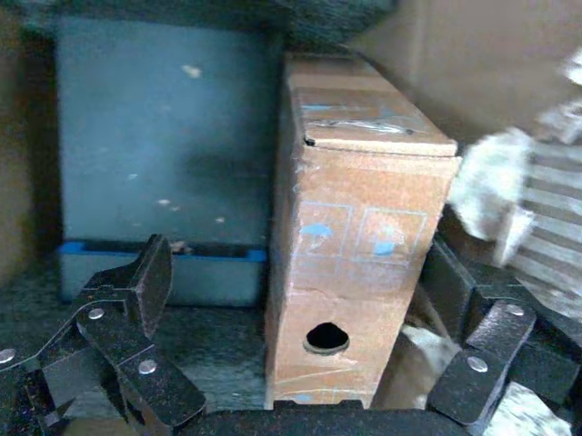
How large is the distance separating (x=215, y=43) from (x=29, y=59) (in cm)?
15.3

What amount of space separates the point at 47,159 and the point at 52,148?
0.011 m

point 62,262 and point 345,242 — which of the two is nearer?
point 345,242

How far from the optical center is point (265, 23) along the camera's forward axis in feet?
0.886

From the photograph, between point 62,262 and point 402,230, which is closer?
point 402,230

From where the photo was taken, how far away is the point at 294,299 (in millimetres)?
149

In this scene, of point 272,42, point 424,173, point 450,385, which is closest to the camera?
point 450,385

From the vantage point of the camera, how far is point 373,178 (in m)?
0.124

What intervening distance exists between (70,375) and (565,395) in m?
0.119

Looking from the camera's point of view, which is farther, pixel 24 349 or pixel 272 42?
pixel 272 42

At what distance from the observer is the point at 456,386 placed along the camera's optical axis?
0.078 meters

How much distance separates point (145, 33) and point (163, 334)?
20.8 centimetres

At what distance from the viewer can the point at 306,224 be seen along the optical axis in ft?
0.431

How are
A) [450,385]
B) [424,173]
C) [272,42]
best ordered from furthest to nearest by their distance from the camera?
[272,42], [424,173], [450,385]

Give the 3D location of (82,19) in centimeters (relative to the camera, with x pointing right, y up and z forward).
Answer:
(-14.3, 13.6, 26.3)

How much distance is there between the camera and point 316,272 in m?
0.143

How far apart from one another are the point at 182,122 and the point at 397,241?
0.685 feet

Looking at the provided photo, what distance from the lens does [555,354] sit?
9.6 centimetres

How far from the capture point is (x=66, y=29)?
0.865 ft

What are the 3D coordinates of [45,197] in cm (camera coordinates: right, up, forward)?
(-21.4, 1.8, 33.3)

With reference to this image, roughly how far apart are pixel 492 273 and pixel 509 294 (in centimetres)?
1.3

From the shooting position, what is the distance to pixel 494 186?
0.430ft

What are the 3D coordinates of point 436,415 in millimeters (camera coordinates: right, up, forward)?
(26, -35, 72)
